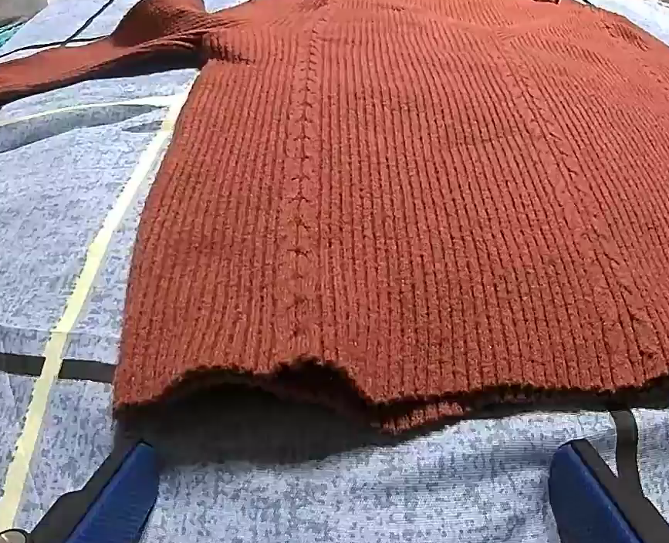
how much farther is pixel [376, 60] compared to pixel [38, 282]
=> 9.6 cm
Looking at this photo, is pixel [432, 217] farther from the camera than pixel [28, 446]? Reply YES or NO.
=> YES
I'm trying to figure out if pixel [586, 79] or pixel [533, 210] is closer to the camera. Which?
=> pixel [533, 210]
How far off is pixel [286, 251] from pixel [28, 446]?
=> 9.9 cm
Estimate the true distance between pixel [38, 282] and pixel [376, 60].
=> 20.1 cm
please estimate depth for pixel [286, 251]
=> 14.6 cm
